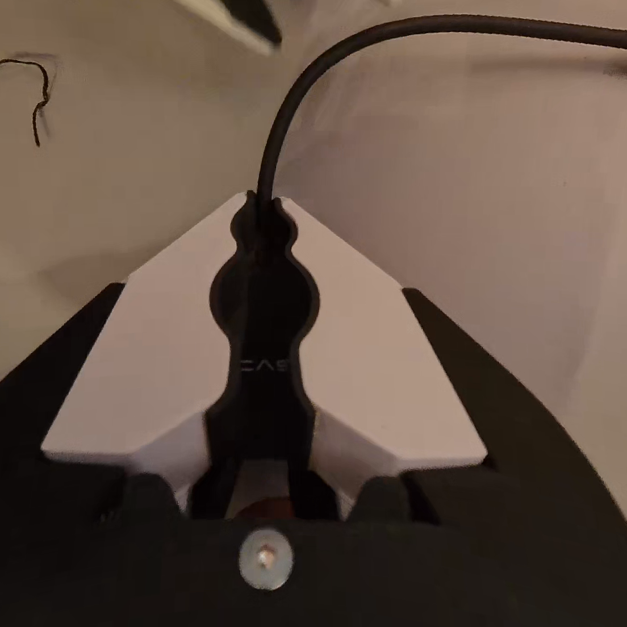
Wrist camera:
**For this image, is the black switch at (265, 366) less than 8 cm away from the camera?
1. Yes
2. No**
2

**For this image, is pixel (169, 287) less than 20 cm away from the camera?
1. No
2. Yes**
2

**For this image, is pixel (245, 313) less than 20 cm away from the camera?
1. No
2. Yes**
2

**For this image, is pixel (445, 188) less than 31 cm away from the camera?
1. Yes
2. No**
1

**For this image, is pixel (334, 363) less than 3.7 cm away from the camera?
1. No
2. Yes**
1

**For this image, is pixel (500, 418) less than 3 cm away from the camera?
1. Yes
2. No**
2

